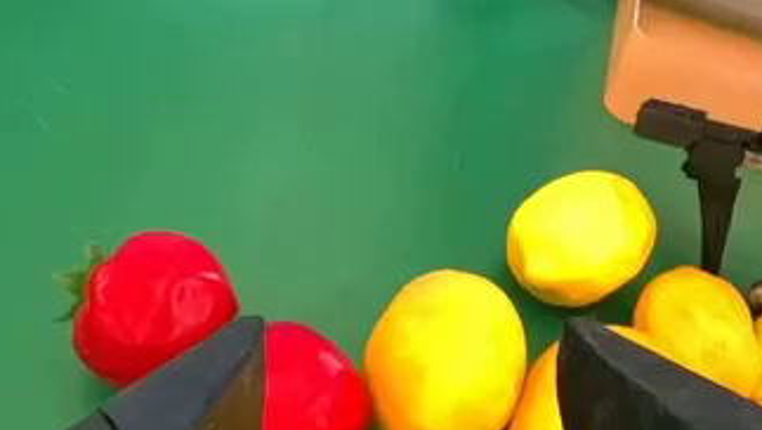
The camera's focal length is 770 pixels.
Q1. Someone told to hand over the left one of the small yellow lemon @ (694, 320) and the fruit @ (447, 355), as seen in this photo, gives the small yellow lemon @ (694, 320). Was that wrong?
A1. Yes.

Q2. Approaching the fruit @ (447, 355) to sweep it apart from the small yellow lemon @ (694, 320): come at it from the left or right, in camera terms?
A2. Right.

